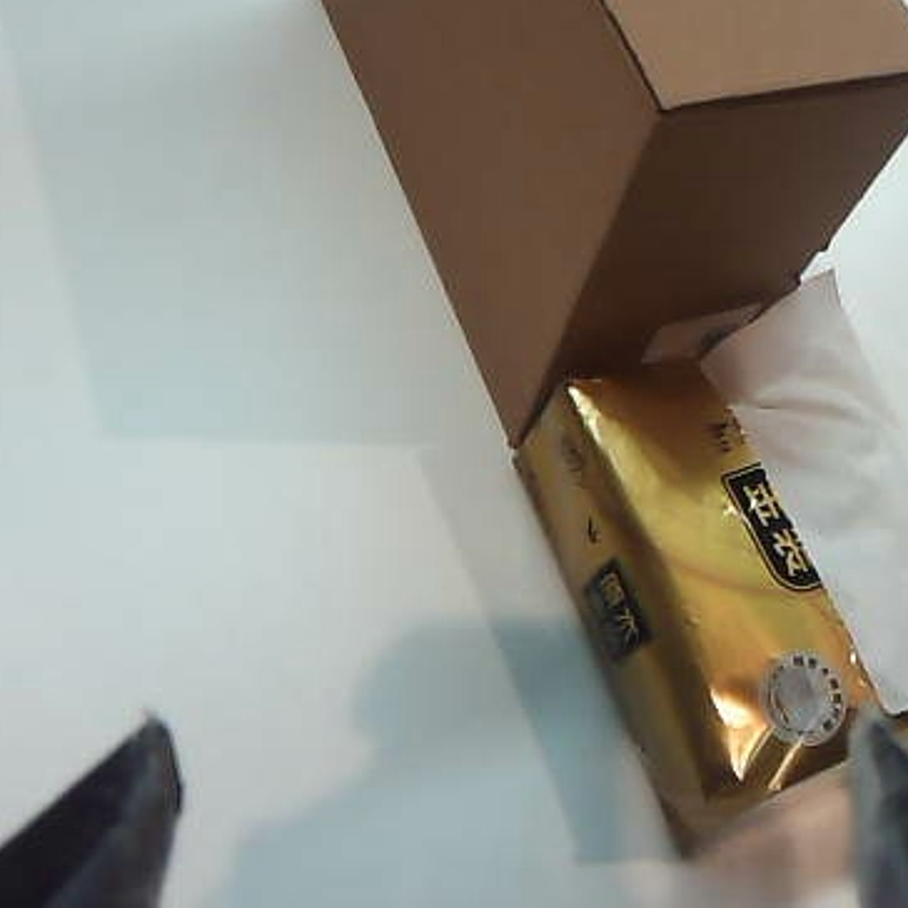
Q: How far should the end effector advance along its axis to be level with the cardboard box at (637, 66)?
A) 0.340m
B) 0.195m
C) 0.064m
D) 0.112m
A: B)
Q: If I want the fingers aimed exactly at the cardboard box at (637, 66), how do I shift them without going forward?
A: right 0.011m, up 0.001m
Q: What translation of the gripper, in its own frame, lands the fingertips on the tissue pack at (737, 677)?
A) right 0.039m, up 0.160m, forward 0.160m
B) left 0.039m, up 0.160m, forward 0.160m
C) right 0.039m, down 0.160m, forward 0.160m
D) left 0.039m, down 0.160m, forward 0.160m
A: C)
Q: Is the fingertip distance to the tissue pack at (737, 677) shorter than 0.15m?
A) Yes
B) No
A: B)
